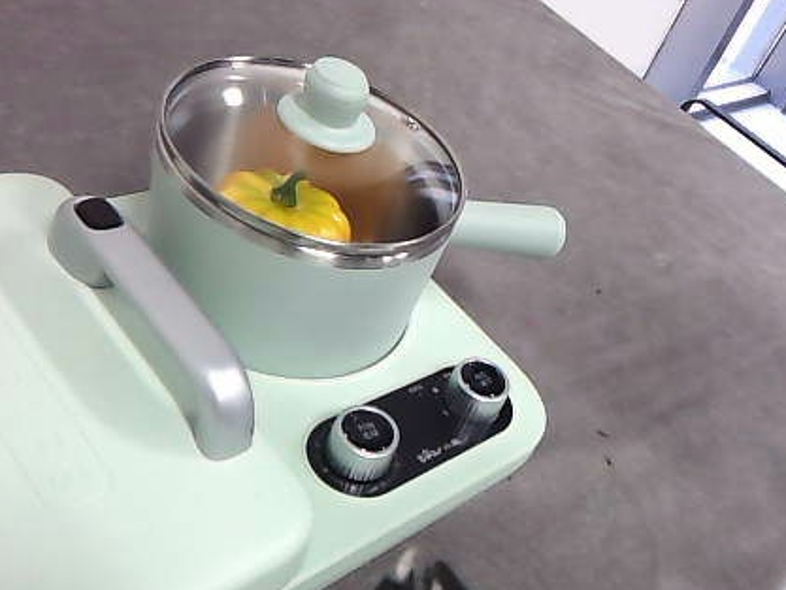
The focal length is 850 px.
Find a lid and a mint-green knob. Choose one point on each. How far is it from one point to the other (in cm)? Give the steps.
Lid: pixel (311, 206), depth ≈ 45.2 cm
Mint-green knob: pixel (323, 114), depth ≈ 40.7 cm
Gap in the image plane ≈ 3.6 cm
Depth gap = 45.2 - 40.7 = 4.5 cm
Distance = √(gap in the image plane² + depth gap²) = √(3.6² + 4.5²) = 5.8 cm
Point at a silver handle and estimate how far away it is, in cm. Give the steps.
Pixel: (97, 245)
Edges: (66, 199), (249, 444)
Size in pixels = √((249 - 66)² + (444 - 199)²) = 306 px
Real size ≈ 13.8 cm
Depth = focal length · real size / size in pixels = 850 · 13.8 / 306 = 38.3 cm
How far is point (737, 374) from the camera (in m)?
0.677
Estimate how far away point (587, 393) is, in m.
0.604
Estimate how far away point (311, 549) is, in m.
0.379
